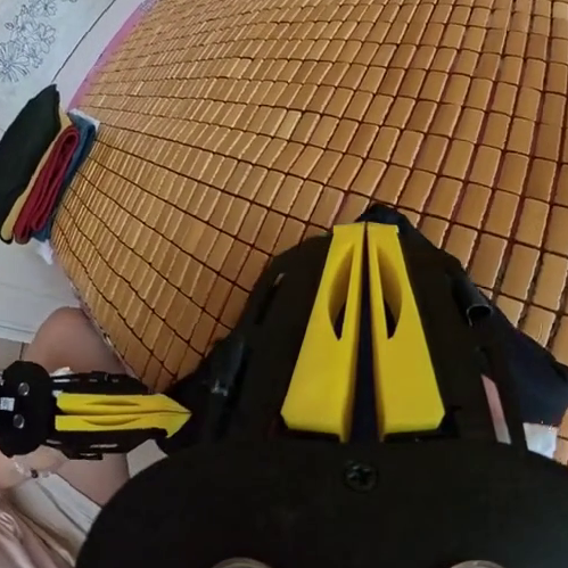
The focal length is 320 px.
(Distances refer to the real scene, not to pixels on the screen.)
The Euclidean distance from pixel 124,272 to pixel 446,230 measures 0.385 meters.
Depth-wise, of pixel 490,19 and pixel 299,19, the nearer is pixel 490,19.
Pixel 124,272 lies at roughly 0.408 meters from the camera.
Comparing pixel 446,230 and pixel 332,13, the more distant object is pixel 332,13.
